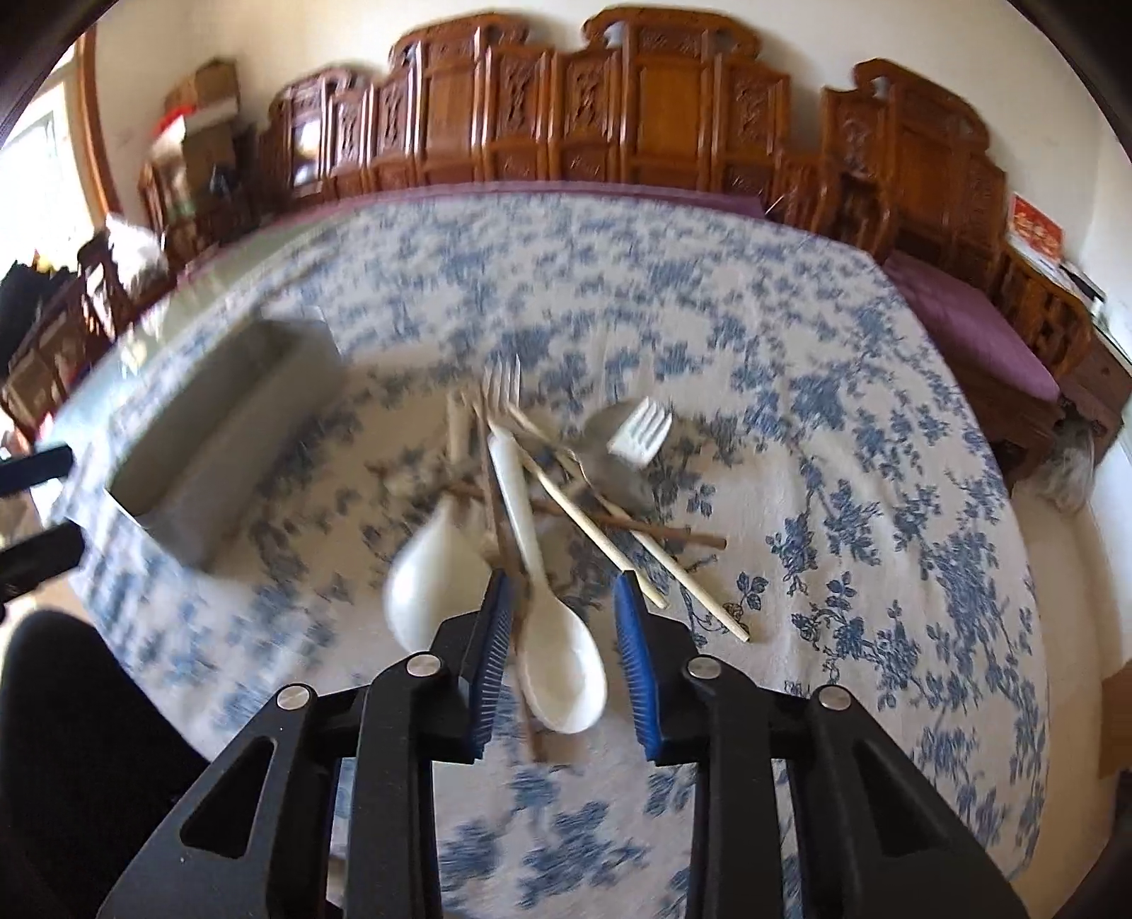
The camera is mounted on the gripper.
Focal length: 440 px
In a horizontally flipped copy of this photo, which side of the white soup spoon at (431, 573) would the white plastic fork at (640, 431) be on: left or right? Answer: left
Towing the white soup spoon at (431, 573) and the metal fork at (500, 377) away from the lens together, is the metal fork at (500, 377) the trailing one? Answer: no
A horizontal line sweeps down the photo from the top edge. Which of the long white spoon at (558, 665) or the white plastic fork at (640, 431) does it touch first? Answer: the white plastic fork
